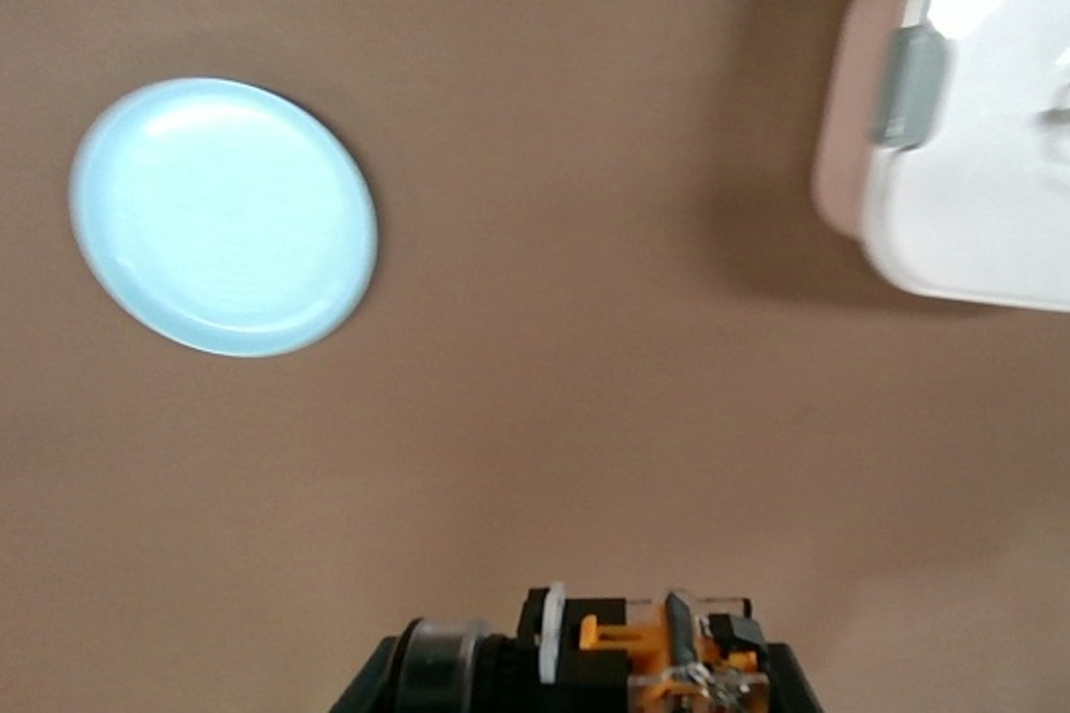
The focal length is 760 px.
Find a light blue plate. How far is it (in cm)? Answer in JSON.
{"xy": [224, 215], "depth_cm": 52.7}
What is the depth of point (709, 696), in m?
0.12
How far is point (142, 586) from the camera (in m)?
0.61
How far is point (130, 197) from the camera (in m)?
0.51
